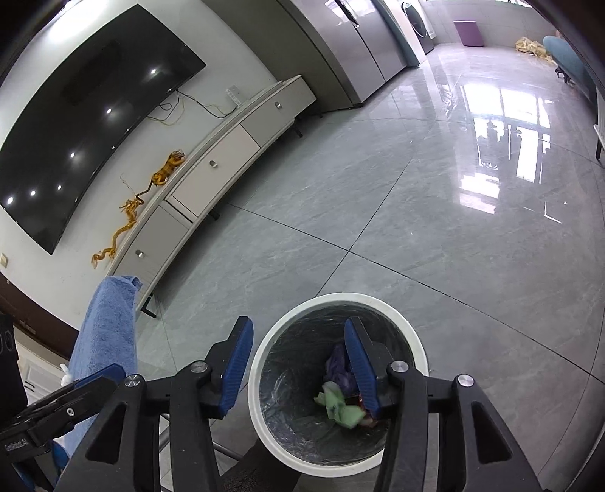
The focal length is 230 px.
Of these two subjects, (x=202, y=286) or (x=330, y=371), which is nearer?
(x=330, y=371)

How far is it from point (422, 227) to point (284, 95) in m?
1.232

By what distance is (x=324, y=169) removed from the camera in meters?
1.037

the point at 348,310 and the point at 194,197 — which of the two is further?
the point at 194,197

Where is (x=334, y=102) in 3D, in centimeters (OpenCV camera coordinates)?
(24.8, -110.2, 130.4)

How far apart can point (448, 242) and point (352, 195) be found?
16.28 inches

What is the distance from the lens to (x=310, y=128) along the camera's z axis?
56.18 inches

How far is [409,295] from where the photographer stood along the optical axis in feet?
1.729

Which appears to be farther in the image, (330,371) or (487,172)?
(487,172)

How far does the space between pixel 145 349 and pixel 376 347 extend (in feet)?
4.779

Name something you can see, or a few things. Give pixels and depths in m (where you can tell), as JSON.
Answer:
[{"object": "dark screen", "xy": [87, 124]}, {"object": "green wrapper", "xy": [340, 408], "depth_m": 0.346}, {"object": "white TV cabinet", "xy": [227, 151], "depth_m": 1.172}]

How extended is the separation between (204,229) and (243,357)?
1.458 m

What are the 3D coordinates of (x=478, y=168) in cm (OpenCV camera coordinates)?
(61.7, -32.5, 56.8)

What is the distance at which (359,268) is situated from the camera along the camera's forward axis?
0.652 meters

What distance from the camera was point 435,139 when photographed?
0.750m

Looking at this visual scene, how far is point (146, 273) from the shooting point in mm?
1115

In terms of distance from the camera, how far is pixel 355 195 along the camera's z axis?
0.824 m

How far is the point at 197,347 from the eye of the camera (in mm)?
853
